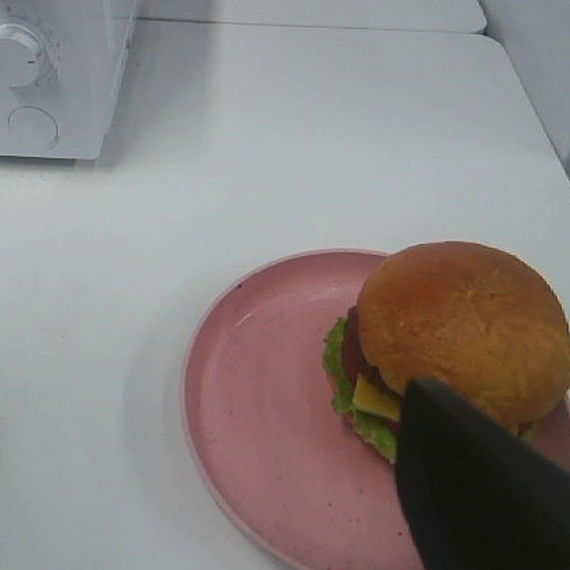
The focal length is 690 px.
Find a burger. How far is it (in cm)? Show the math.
Location: (467, 329)
Opposite edges: (324, 367), (568, 325)
Apparent span = sqrt((568 - 324)^2 + (367 - 325)^2) = 248 px
Real span: about 12.1 cm
Depth = focal length * real span / apparent span = 690 * 12.1 / 248 = 33.7 cm
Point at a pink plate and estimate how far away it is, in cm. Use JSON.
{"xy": [273, 405], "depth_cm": 37.9}
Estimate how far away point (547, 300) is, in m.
0.31
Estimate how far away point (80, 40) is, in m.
0.44
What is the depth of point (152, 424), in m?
0.38
